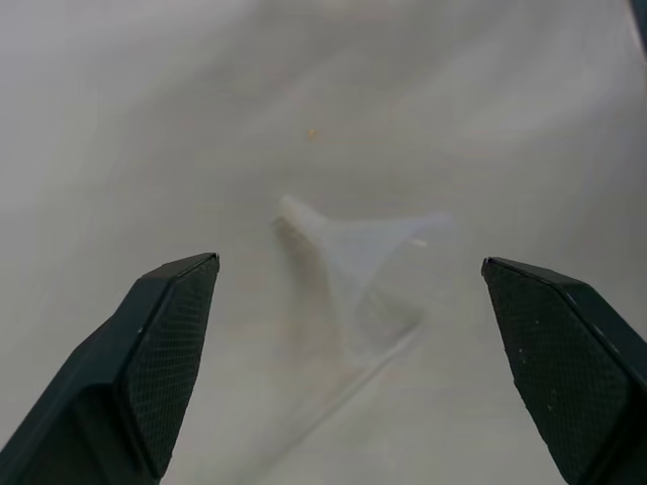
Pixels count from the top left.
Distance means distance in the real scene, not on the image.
How far off is the spot at pixel (557,280) from the spot at pixel (593,353)?
Approximately 1.7 centimetres
How far off is the spot at pixel (182,398) from the spot at pixel (156,338)?
Approximately 1.8 centimetres
How far off is the spot at pixel (167,448) from the spot at pixel (609,335)?
Approximately 7.7 centimetres
What is the distance between the camera and the spot at pixel (557,280)?
Approximately 7.5 centimetres
i need the depth for the spot at pixel (156,338)
Approximately 6.4 centimetres
Where along the depth axis is the spot at pixel (182,398), counting from the camera?
Approximately 7.5 centimetres
Can you tell how far the spot at pixel (609,335) is from the camera?
Approximately 6.1 centimetres
Need depth of the spot at pixel (553,273) from the camera.
Approximately 8.1 centimetres
